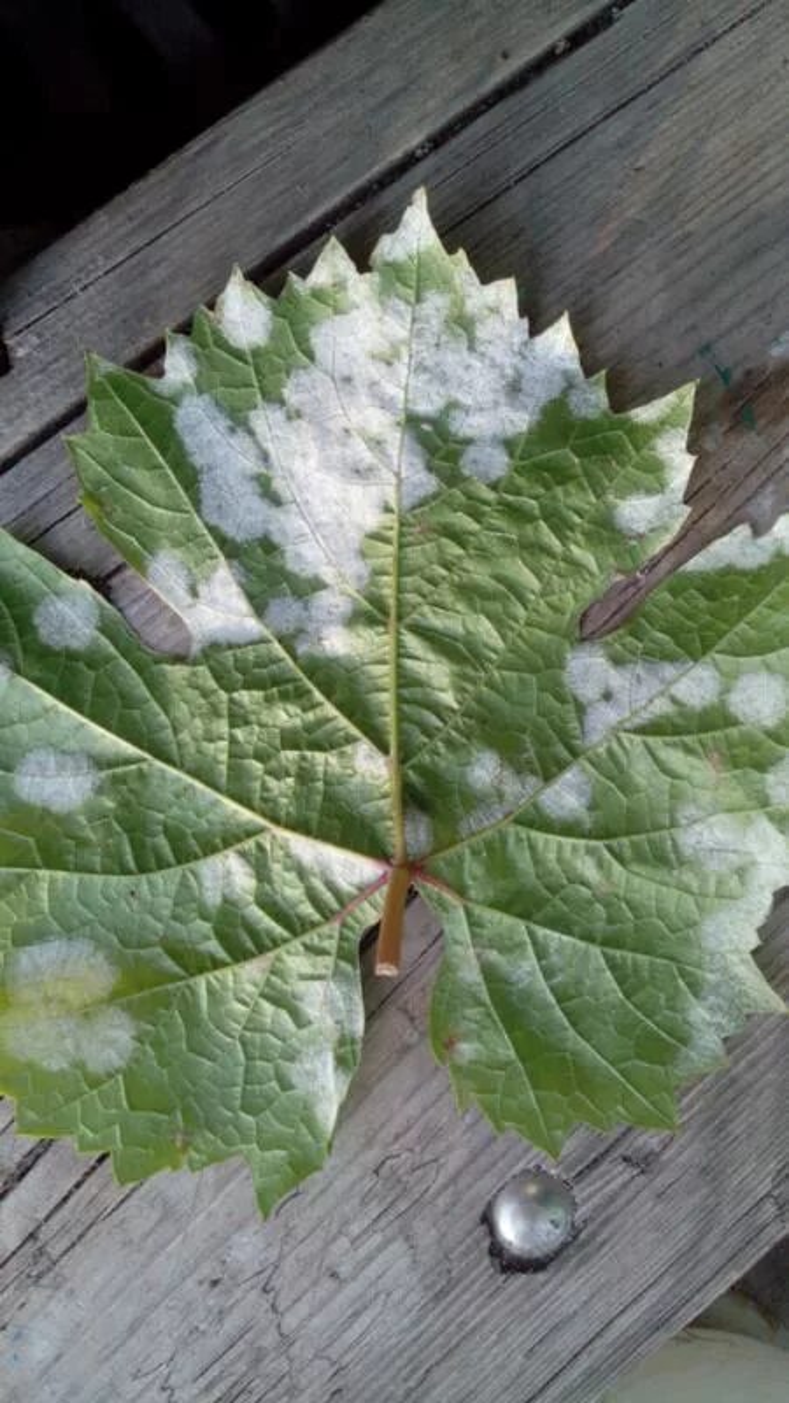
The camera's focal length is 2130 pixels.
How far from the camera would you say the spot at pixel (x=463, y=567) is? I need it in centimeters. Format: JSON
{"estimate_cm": 39.4}

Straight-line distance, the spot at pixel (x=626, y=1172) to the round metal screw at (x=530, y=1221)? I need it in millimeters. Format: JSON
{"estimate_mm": 21}

